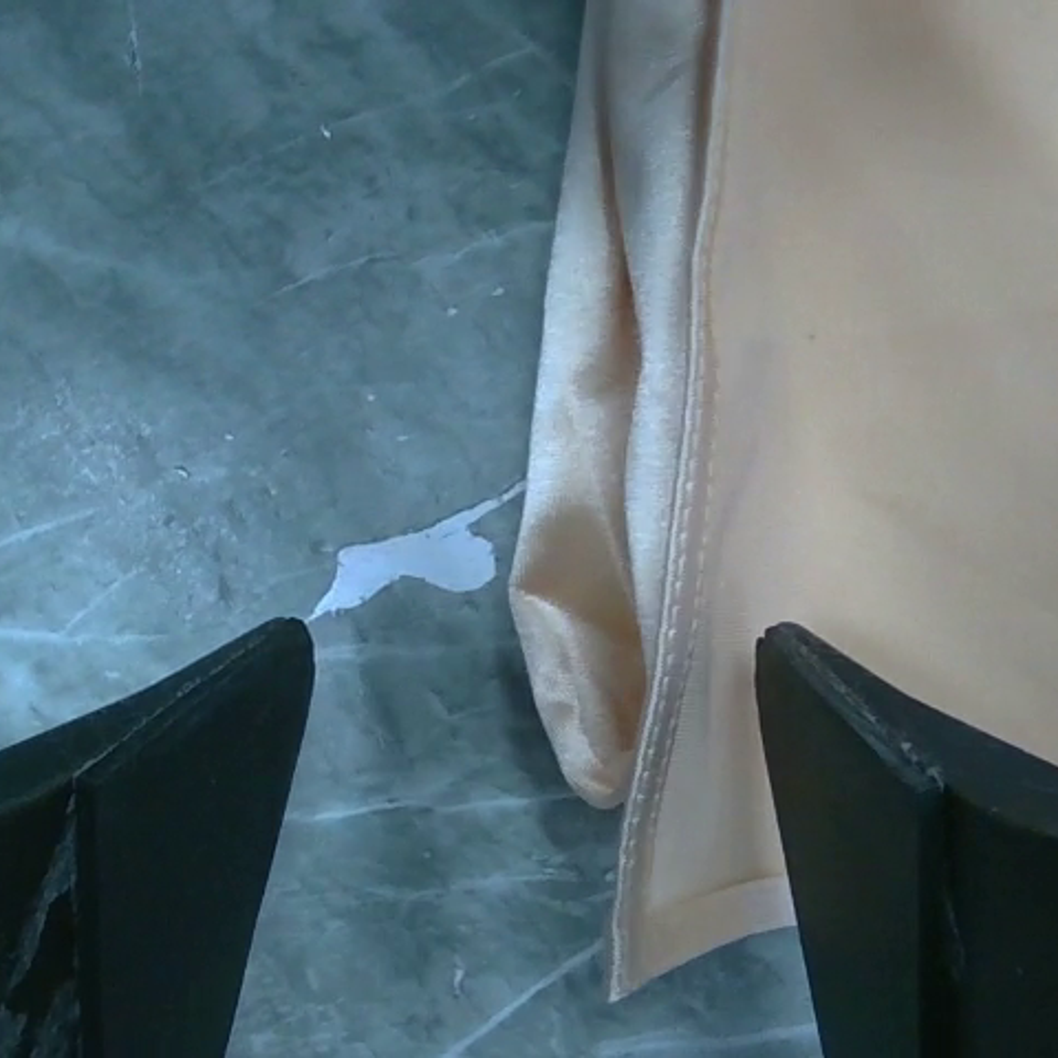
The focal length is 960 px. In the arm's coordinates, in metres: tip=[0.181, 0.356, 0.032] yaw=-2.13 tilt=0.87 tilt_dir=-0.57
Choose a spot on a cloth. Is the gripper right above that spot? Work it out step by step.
Cloth: pixel (1010, 402)
Where the gripper would land: (536, 631)
Offset right in the image ≈ 0.087 m
Offset up in the image ≈ 0.042 m
Image right, in the arm's axes = (cos(yaw), sin(yaw)) = (cos(-2.13), sin(-2.13)) = (-0.531, -0.848)
Image up, in the arm's axes = (-sin(yaw), cos(yaw)) = (0.848, -0.531)
Move = offset right × image right + offset up × image up = 0.087 × (-0.531, -0.848) + 0.042 × (0.848, -0.531) = (-0.011, -0.096) m
Goal = tip + move = (0.181, 0.356) + (-0.011, -0.096) = (0.170, 0.260) m
Length of the move = √((-0.011)² + (-0.096)²) = 0.097 m
Lined up (within 0.02 m)? 0.097 ≥ 0.02, so no
